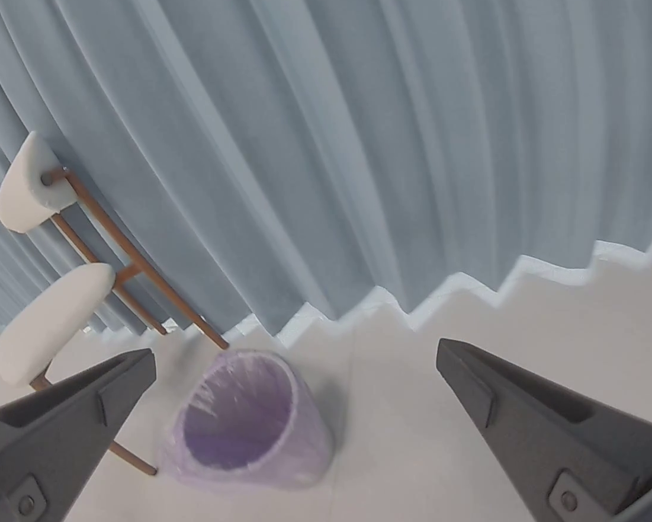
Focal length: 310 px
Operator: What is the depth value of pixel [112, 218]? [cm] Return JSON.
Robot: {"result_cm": 66.0}
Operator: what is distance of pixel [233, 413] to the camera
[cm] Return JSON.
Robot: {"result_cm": 55.8}
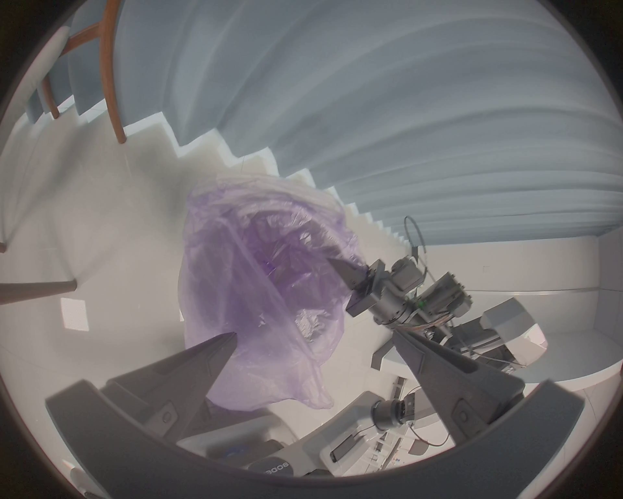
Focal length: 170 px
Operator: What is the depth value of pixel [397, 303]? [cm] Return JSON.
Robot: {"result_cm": 20.4}
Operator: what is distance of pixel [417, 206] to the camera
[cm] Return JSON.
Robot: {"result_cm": 89.7}
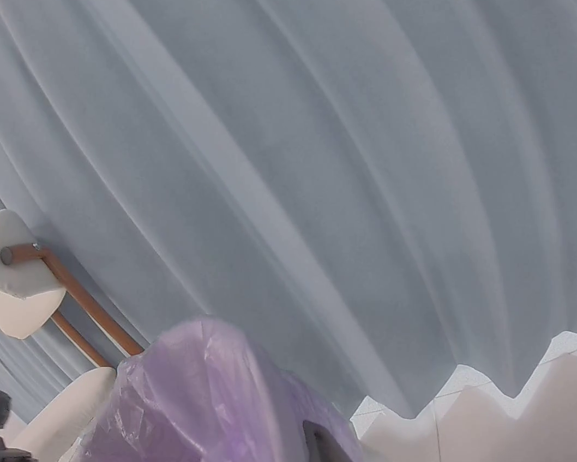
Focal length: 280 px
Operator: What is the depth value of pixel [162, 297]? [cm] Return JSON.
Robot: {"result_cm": 52.8}
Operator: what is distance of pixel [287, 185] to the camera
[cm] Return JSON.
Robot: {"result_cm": 34.6}
